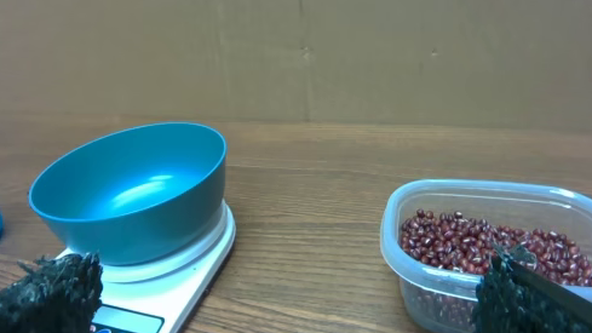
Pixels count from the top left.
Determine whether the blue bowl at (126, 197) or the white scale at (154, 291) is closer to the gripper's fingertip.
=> The white scale
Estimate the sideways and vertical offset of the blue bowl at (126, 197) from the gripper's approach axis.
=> 177 mm to the left and 162 mm down
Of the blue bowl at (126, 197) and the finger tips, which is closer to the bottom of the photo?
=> The finger tips
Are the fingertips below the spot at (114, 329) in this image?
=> No
